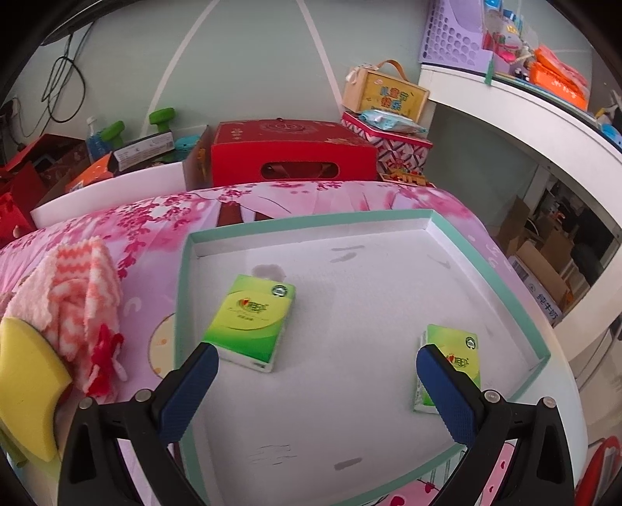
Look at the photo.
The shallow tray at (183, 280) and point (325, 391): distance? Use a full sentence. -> The shallow tray at (183, 280) and point (325, 391) sit about 13.7 centimeters from each other.
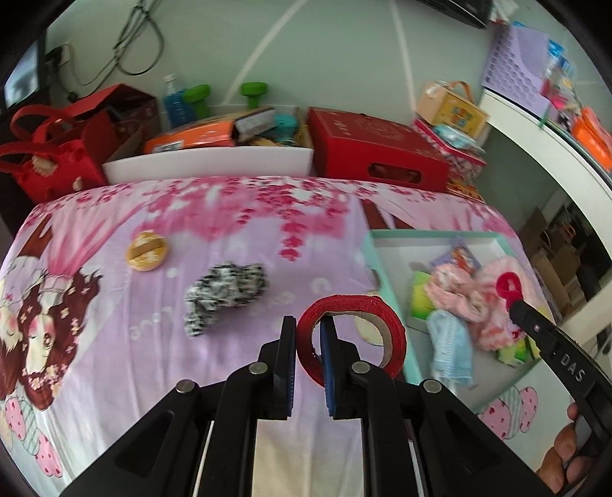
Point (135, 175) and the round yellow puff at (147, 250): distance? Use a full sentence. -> Point (135, 175) and the round yellow puff at (147, 250) sit about 23.2 centimeters from each other.
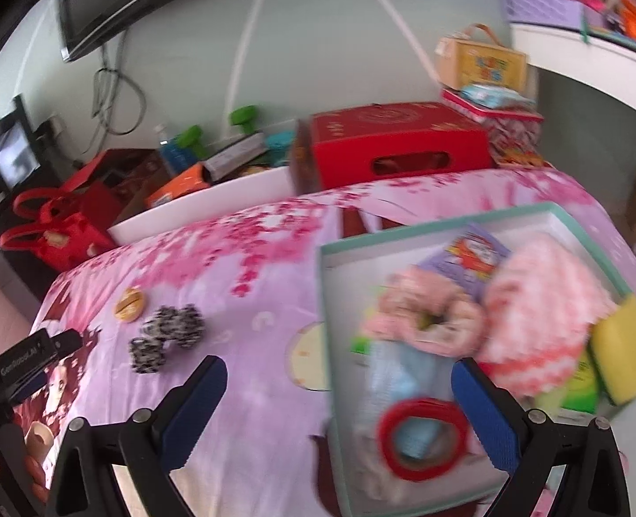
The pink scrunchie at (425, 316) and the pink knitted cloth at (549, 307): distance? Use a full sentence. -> The pink scrunchie at (425, 316) and the pink knitted cloth at (549, 307) sit about 8.8 centimeters from each other.
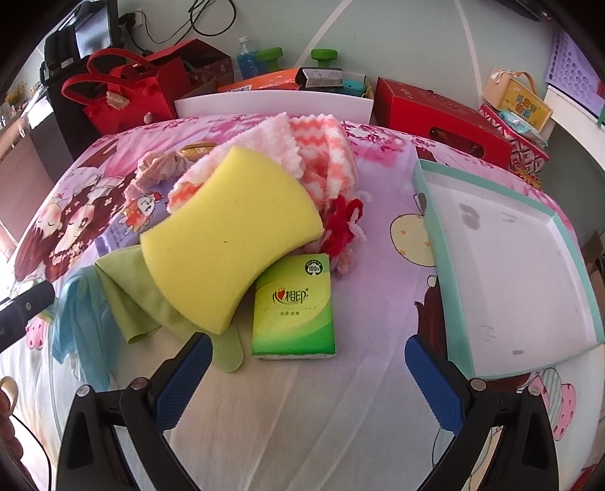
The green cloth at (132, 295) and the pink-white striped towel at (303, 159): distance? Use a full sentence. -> The green cloth at (132, 295) and the pink-white striped towel at (303, 159) sit about 15.8 centimeters from each other.
